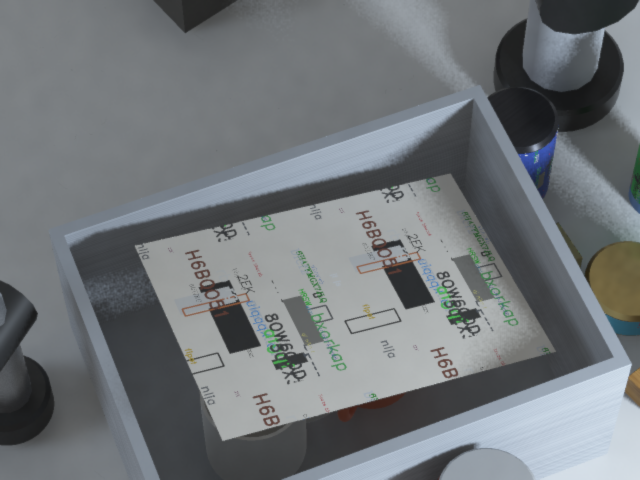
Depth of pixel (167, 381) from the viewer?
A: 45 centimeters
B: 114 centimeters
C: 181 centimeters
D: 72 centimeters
C: 181 centimeters

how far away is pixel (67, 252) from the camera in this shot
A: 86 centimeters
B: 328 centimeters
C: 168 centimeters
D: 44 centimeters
C: 168 centimeters

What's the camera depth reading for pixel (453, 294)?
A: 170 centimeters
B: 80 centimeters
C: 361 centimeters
A: 170 centimeters

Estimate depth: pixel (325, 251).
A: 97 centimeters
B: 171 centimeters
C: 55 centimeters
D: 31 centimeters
B: 171 centimeters

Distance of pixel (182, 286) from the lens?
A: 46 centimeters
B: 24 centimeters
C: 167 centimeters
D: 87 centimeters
C: 167 centimeters

